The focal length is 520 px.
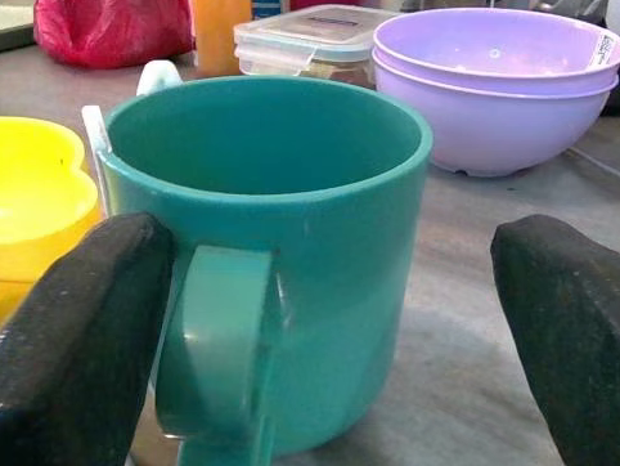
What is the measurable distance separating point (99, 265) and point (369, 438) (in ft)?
0.363

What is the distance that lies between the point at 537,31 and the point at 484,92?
0.350ft

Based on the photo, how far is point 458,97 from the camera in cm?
25.0

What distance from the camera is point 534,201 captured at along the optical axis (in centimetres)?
27.7

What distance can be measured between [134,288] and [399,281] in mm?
75

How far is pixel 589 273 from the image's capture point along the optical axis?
69 mm

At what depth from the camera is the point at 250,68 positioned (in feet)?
1.200

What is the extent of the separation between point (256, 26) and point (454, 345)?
0.955ft

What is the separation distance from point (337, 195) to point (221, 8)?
1.157 feet

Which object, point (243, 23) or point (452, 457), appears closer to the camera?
point (452, 457)

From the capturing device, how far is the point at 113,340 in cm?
6.8

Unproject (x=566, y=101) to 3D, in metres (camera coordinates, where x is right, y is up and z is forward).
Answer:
(0.124, 0.064, 0.246)

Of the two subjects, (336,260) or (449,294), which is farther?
(449,294)

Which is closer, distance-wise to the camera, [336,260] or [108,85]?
[336,260]

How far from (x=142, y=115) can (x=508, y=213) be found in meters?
0.195

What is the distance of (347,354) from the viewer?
13.3cm

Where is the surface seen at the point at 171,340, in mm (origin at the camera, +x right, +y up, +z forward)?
(-22, -17, 83)

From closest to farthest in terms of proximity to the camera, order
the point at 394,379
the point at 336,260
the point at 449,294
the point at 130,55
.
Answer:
the point at 336,260, the point at 394,379, the point at 449,294, the point at 130,55

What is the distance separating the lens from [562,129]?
0.261m

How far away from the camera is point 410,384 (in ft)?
0.567

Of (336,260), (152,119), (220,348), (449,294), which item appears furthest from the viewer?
(449,294)

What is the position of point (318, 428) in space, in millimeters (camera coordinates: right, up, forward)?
(2, -53, 143)

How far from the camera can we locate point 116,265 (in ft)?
0.239
